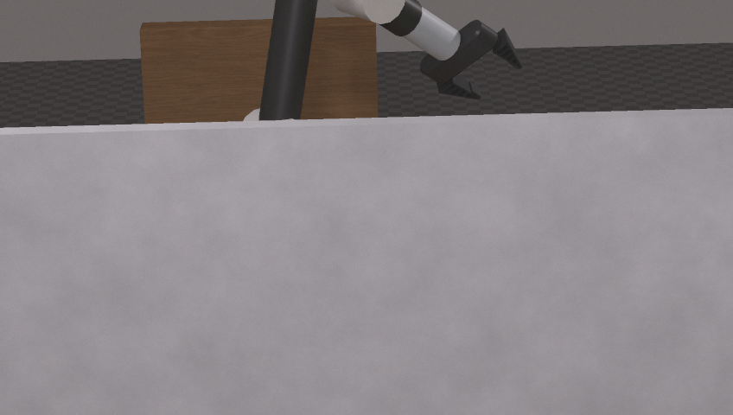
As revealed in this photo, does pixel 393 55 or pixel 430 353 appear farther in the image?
pixel 393 55

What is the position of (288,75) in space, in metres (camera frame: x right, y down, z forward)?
(-0.090, -0.151, 2.616)

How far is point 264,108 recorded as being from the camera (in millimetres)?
2633

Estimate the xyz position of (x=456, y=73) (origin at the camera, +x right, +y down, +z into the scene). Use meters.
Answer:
(0.111, -0.165, 2.790)

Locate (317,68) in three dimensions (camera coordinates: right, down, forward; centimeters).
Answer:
(-10.8, -30.7, 504.8)

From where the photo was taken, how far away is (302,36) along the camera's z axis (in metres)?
2.61

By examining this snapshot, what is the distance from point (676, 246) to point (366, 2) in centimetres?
75.4

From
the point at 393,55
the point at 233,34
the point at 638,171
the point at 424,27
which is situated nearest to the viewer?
the point at 638,171

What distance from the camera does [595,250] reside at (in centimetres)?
199.0

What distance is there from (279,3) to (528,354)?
2.399ft

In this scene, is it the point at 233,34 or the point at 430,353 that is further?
the point at 233,34

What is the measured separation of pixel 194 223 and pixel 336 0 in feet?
2.50

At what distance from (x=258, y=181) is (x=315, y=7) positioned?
2.243ft

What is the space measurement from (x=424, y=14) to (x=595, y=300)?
78.8cm

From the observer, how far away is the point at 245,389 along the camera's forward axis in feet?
6.65

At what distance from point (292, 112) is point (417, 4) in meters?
0.21

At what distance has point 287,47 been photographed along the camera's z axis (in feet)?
8.56

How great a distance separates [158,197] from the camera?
1968 mm

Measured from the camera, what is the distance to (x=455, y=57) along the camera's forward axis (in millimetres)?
2769

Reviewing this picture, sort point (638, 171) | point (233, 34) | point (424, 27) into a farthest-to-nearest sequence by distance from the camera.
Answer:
point (233, 34) > point (424, 27) > point (638, 171)

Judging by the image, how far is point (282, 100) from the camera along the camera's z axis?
8.601ft

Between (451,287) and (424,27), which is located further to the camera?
(424,27)

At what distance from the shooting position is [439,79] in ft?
9.17
